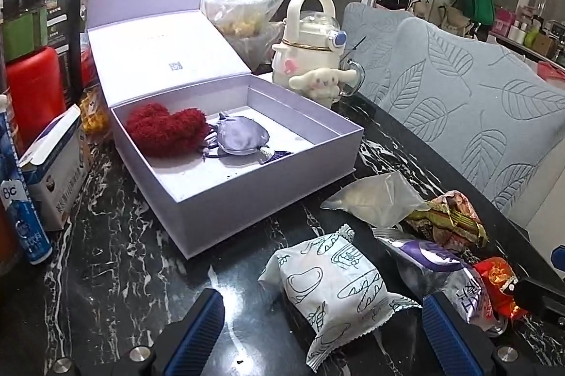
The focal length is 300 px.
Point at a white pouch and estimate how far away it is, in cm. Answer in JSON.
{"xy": [331, 283], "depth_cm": 17.1}
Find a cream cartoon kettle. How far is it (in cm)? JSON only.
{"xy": [307, 60], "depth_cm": 35.4}
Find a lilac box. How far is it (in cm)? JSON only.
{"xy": [156, 49], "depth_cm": 34.6}
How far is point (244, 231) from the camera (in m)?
0.256
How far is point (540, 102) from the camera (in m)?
0.396
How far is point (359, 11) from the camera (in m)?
0.899
